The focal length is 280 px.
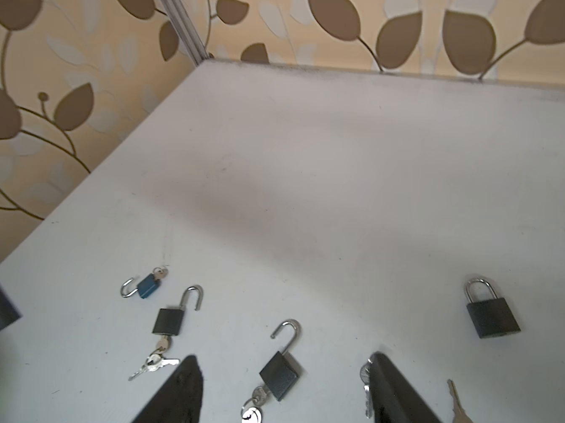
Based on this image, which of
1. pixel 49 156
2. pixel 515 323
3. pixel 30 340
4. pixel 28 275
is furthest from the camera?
pixel 49 156

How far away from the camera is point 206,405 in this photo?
0.974ft

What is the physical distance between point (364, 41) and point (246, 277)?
44.0cm

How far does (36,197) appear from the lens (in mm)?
613

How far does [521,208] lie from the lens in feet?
1.000

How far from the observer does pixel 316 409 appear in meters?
0.265

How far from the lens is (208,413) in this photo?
292mm

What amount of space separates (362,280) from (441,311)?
3.12 inches

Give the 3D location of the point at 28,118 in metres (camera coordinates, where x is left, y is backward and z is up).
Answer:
(0.503, -0.565, 0.173)

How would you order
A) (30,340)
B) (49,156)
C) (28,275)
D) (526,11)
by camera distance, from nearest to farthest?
(526,11) → (30,340) → (28,275) → (49,156)

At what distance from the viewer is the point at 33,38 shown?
0.537 metres

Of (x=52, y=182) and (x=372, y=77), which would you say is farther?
(x=52, y=182)

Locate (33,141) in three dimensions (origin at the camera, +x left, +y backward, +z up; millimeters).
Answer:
(505, -581, 134)

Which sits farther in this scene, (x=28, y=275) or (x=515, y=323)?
(x=28, y=275)

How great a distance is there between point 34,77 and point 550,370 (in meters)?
0.855

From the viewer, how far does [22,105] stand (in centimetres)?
55.3

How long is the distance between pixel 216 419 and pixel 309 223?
0.227m

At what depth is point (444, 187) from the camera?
1.137 feet

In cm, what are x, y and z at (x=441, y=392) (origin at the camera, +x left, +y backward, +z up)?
(-13.7, -24.4, -14.7)

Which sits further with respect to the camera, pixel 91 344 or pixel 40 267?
pixel 40 267

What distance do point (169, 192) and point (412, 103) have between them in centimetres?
42.7

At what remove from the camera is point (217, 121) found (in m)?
0.579

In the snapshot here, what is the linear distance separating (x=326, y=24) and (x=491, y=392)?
1.837 ft
